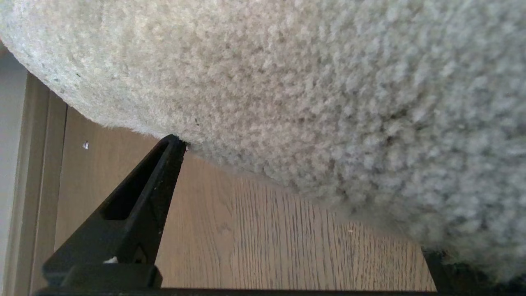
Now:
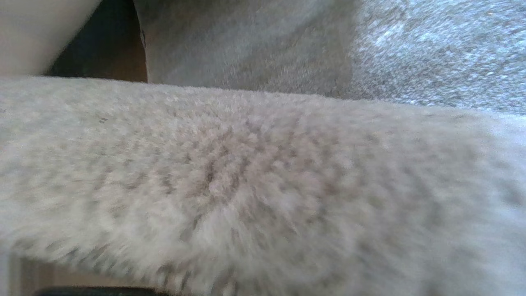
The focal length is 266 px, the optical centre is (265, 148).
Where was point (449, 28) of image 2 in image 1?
out of view
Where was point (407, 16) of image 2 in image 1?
out of view
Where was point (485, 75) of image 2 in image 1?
out of view
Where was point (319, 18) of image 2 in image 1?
out of view
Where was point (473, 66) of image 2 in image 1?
out of view
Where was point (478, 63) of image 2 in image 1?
out of view
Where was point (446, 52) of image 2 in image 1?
out of view
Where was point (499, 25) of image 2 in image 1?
out of view
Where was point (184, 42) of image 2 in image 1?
out of view
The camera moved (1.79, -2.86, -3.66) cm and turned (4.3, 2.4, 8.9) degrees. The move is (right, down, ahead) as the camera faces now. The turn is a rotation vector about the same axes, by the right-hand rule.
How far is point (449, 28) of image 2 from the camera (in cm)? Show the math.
Match in image 1: out of view, so can't triangulate
Estimated depth ≈ 19.0 cm
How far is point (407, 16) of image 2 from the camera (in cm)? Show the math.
Match in image 1: out of view, so can't triangulate
Estimated depth ≈ 20.7 cm
